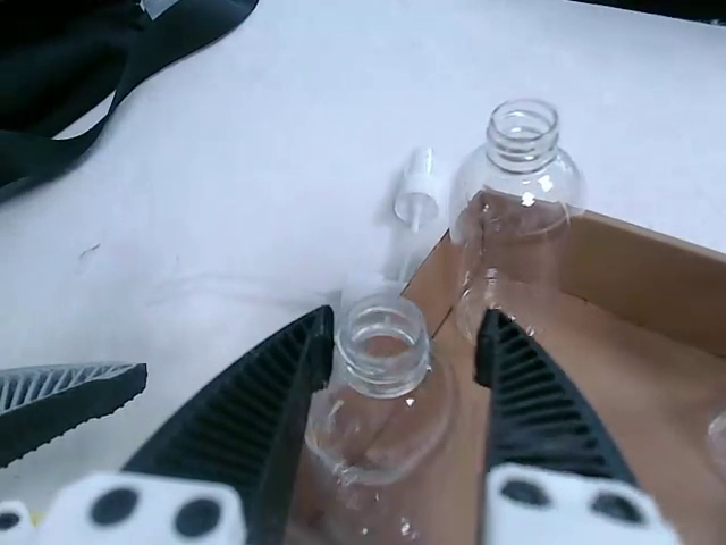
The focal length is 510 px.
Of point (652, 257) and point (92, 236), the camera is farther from point (92, 236).
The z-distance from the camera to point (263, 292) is 291mm.
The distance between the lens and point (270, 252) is 311mm.
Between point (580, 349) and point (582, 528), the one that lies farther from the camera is point (580, 349).
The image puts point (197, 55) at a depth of 502mm.
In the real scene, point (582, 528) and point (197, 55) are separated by 527mm, point to point.
